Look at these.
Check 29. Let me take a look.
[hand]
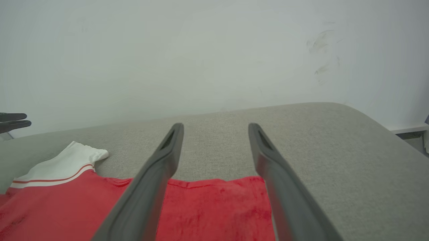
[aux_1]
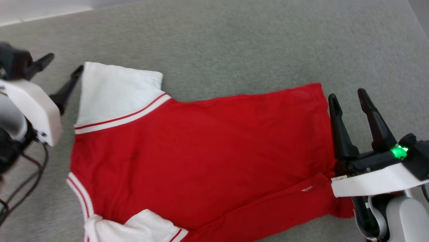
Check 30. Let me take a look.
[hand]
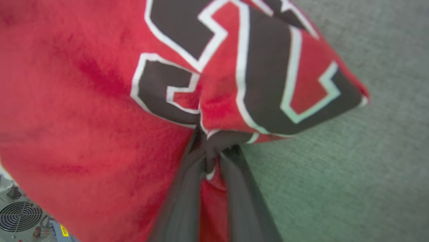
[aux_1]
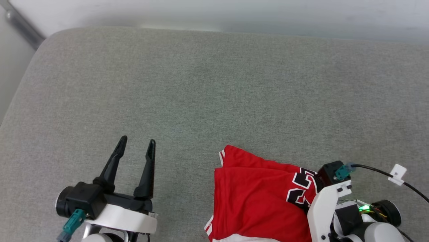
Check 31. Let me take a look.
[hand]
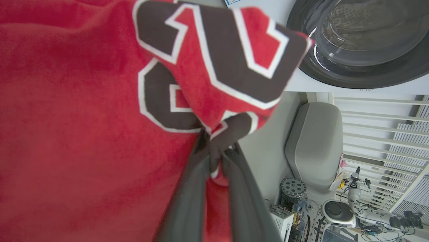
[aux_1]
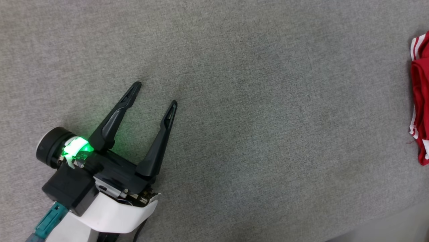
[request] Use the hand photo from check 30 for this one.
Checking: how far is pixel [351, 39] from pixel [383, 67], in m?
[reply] Approximately 0.015 m.
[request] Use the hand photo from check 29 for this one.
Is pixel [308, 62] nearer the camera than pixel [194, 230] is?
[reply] No.
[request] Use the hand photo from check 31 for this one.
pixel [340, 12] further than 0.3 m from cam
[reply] Yes.
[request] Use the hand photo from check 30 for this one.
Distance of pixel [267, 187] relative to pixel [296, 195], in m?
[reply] Approximately 0.013 m.
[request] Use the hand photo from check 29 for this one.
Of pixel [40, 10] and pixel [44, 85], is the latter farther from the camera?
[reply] Yes.
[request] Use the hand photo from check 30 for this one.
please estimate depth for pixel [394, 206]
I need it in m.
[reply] Approximately 0.077 m.
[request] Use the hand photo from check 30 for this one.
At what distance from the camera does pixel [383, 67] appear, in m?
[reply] Approximately 0.063 m.
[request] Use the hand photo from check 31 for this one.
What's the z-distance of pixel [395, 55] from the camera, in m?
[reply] Approximately 0.416 m.
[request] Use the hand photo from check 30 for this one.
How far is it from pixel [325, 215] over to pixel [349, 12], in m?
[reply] Approximately 0.085 m.
